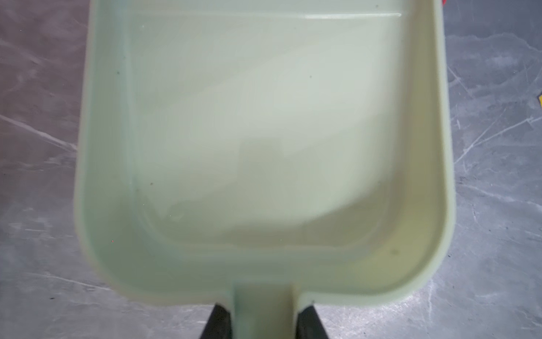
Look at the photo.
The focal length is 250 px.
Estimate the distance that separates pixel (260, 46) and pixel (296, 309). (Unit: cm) Roughly 9.7 centimetres.
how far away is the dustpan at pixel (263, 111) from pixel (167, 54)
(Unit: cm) Roughly 4.8 centimetres.
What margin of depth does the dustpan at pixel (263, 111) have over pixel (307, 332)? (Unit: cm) Roughly 3.0 centimetres.
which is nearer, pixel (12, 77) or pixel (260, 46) Pixel (260, 46).
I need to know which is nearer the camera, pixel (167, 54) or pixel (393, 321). Pixel (167, 54).
